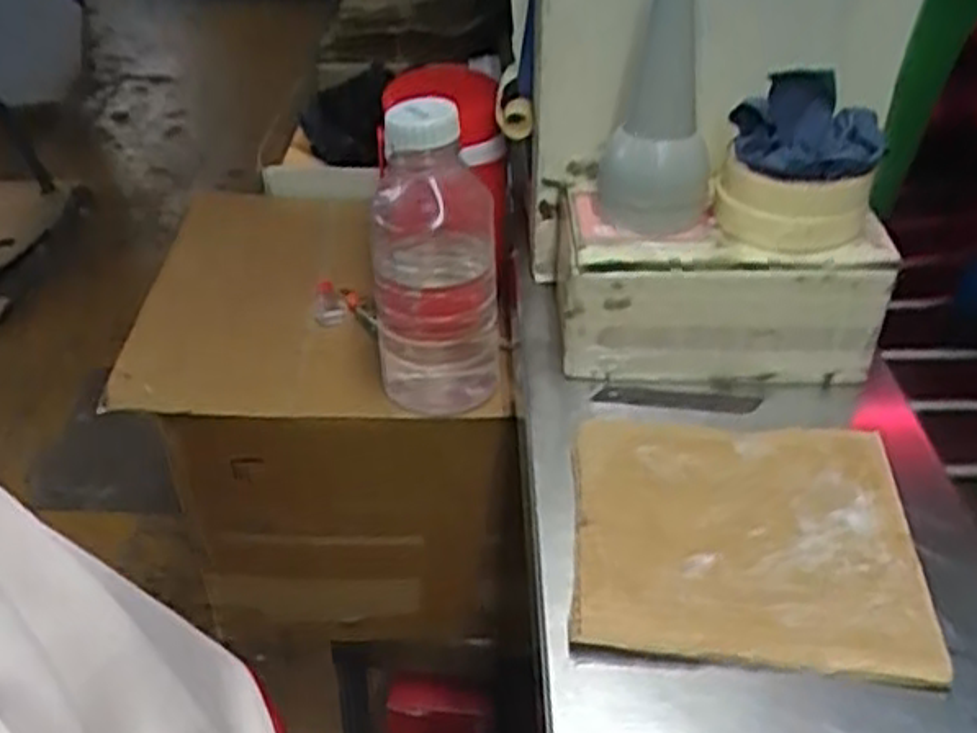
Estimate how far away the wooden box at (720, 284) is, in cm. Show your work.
Edge pixels: (556, 270), (891, 300)
Real size ≈ 21.8 cm
Size in the image = √((891 − 556)² + (300 − 270)²) = 336 px
Focal length ≈ 990 px
Distance = focal length × real size ÷ size in the image = 990 × 21.8 ÷ 336 = 64.2 cm
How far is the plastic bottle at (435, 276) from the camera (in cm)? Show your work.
Edge pixels: (425, 97), (442, 416)
Real size ≈ 22.5 cm
Size in the image = √((442 − 425)² + (416 − 97)²) = 319 px
Distance = focal length × real size ÷ size in the image = 990 × 22.5 ÷ 319 = 69.8 cm
